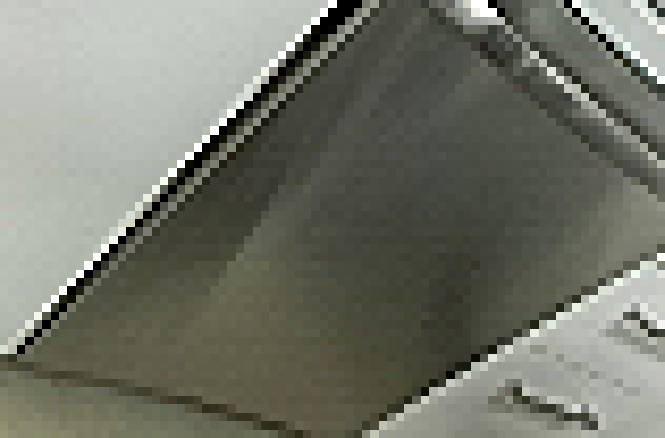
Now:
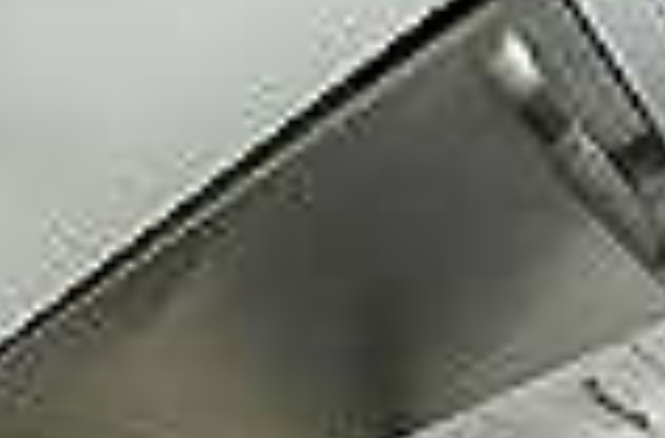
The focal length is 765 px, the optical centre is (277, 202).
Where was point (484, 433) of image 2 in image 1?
[537, 369]
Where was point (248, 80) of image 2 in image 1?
[241, 32]
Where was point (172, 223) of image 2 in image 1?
[202, 164]
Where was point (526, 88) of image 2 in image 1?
[471, 14]
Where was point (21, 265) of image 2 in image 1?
[87, 211]
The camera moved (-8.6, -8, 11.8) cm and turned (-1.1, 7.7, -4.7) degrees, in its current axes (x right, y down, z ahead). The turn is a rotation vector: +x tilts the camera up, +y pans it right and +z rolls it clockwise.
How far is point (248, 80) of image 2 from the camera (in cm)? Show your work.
In image 1: (241, 32)
Lens distortion: small
Corrected for the turn = (241, 32) rotated by (1.1, -7.7, 4.7) degrees = (151, 7)
Disparity in x = 151 - 248 = -97 px
Pixels from centre = 151 - 277 = -126 px
Depth = (focal length × move right - pixels from centre × move ahead) / disparity = (765 × (-8.6) - (-126) × 11.8) / (-97) = (-6579 - (-1486.8)) / (-97) = -5092.2 / (-97) = 52.5 cm
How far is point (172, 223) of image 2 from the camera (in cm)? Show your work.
In image 1: (202, 164)
Lens distortion: small
Corrected for the turn = (202, 164) rotated by (1.1, -7.7, 4.7) degrees = (100, 138)
Disparity in y = 138 - 223 = -85 px
Pixels from centre = 138 - 202 = -64 px
Depth = (focal length × move down - pixels from centre × move ahead) / disparity = (765 × (-8) - (-64) × 11.8) / (-85) = (-6120 - (-755.2)) / (-85) = -5364.8 / (-85) = 63.1 cm
